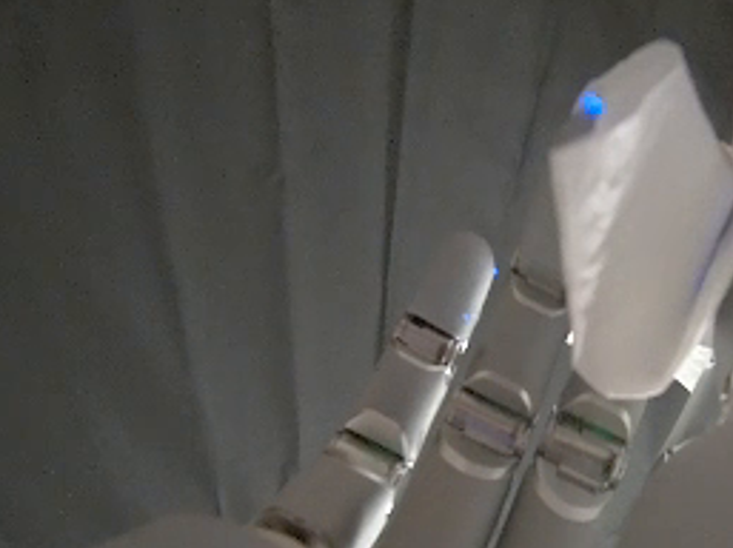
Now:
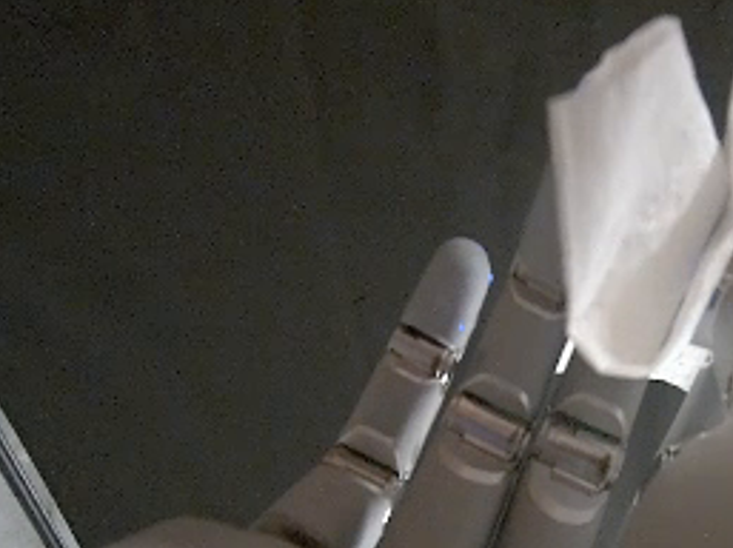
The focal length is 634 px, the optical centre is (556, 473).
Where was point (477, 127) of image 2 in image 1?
out of view
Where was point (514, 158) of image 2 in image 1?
[69, 27]
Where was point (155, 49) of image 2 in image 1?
out of view
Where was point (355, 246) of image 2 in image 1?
out of view
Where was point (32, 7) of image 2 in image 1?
out of view
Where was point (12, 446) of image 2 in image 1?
out of view
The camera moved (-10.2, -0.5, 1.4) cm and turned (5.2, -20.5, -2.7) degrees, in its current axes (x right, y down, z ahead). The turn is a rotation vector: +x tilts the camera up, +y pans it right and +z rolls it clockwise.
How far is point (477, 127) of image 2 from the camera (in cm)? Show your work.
Same point in image 1: out of view, so can't triangulate
Estimated depth ≈ 48.5 cm
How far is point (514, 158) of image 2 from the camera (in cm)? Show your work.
Same point in image 1: (69, 27)
Lens distortion: small, but non-square pixels can throw off triangulation
Estimated depth ≈ 49.8 cm
